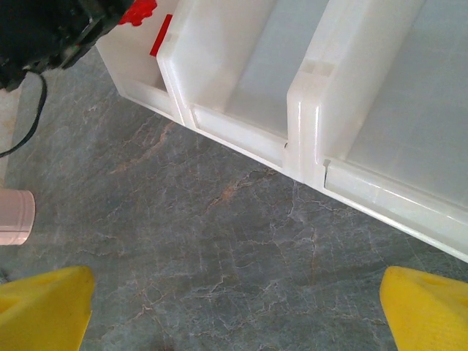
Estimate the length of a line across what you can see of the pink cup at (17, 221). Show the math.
True size ≈ 8.7 cm
Edge pixels: (17, 190), (17, 244)
Size in pixels = 244 − 190 = 54 px
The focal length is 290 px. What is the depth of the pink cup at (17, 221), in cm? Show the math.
Distance = focal length × true size ÷ size in pixels = 290 × 8.7 ÷ 54 = 46.7 cm
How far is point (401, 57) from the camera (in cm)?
19.1
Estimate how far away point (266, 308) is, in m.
0.218
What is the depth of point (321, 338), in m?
0.193
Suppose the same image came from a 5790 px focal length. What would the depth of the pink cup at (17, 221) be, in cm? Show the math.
Distance = focal length × true size ÷ size in pixels = 5790 × 8.7 ÷ 54 = 932.8 cm
